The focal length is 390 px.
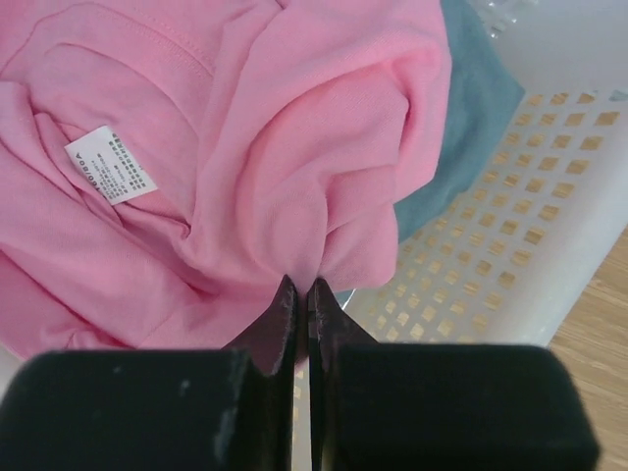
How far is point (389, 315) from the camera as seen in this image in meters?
0.198

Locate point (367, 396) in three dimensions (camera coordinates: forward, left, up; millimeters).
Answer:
(32, -4, -13)

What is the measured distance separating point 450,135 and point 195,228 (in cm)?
11.9

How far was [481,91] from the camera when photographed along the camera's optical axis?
170 mm

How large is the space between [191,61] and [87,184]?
0.073m

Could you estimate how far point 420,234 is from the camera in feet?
0.663

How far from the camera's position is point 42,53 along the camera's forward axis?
6.79 inches

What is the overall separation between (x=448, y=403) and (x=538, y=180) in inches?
6.04

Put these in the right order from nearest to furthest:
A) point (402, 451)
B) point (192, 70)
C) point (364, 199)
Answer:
point (402, 451), point (364, 199), point (192, 70)

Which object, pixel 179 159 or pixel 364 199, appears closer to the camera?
pixel 364 199

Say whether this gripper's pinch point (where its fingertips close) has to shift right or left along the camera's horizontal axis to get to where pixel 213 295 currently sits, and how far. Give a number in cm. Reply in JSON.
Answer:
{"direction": "left", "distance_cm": 4.4}

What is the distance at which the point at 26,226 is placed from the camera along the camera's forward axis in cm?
16.7

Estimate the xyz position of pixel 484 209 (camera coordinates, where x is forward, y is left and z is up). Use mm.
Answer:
(174, -77, 13)

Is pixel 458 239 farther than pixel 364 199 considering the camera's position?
Yes

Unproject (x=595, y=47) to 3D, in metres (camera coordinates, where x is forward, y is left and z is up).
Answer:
(0.150, -0.110, 0.075)

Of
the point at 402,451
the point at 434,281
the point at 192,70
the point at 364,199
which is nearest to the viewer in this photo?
the point at 402,451

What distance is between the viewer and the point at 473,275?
164 mm

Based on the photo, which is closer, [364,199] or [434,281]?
[364,199]

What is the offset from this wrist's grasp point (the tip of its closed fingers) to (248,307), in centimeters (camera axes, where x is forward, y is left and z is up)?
(2.5, 2.7, -1.3)

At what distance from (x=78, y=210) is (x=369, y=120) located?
13.5cm

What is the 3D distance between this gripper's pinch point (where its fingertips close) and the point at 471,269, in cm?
7.3

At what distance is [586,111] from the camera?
5.88 inches

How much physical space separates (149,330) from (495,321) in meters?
0.145

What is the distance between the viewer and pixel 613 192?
13.4 cm

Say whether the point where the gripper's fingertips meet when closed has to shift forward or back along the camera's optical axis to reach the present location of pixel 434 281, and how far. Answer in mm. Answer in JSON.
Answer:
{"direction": "forward", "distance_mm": 33}

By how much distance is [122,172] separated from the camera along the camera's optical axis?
0.171 metres

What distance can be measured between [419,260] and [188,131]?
126 mm
